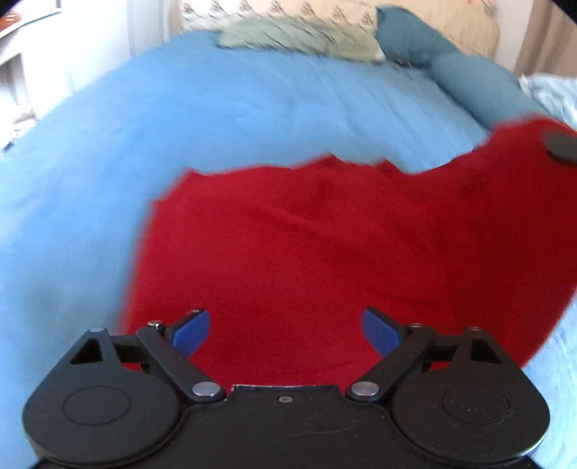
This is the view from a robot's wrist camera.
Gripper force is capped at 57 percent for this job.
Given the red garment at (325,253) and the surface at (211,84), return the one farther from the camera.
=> the surface at (211,84)
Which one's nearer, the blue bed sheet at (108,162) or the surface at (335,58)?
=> the blue bed sheet at (108,162)
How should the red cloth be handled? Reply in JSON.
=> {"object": "red cloth", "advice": "Pinch a edge or fold gently and lift slowly so it does not snag or drag the bedding."}
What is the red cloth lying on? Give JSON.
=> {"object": "red cloth", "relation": "on", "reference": "blue bed covering"}
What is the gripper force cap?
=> 57 percent
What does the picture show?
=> A red cloth item lies on a blue-covered bed, with pillows at the far end and black gripper parts in the foreground.
